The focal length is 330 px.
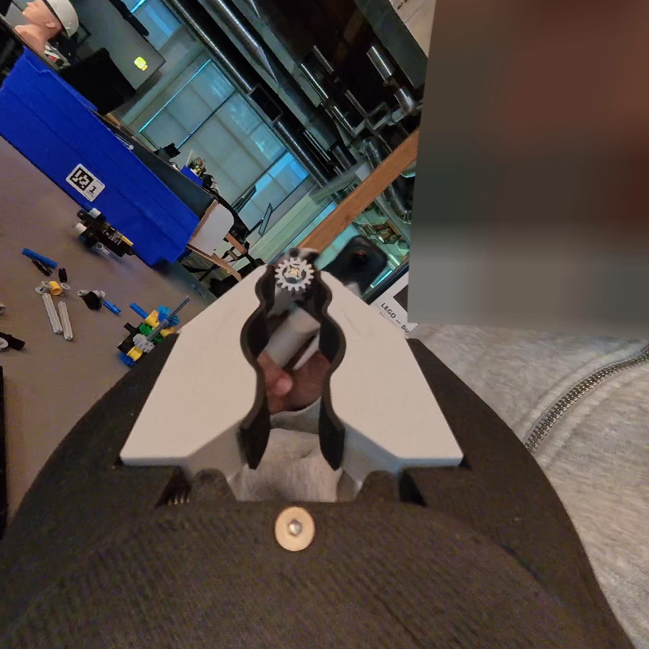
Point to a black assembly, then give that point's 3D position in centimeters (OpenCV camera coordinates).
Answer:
(105, 234), at (-25.5, -10.5, 36.1)

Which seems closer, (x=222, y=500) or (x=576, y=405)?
(x=222, y=500)

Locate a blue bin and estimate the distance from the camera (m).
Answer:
(88, 172), 0.407 m

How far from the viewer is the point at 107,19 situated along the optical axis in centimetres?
444.6

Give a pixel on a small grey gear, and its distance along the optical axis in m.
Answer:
(293, 274), 0.138 m

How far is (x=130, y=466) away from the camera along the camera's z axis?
0.062 metres

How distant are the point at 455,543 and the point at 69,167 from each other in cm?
55.4

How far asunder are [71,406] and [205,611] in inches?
7.10

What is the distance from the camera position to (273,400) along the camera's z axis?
0.295 meters

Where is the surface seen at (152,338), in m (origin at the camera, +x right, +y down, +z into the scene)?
(-0.134, 0.011, 0.250)

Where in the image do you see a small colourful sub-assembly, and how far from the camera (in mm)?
[148, 331], 263 mm

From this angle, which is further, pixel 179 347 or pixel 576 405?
pixel 576 405

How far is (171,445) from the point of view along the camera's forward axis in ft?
0.215

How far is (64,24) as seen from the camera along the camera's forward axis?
1.964m

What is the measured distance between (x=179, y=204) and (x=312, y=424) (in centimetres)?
34.4

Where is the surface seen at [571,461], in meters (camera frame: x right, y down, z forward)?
(0.110, 0.061, 0.164)

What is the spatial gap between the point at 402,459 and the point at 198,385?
0.048 m

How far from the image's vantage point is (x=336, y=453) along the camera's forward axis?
78 millimetres

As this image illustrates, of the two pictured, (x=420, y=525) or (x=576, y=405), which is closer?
(x=420, y=525)

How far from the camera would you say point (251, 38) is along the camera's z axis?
4143 millimetres

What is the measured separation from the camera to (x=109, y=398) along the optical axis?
0.074 m
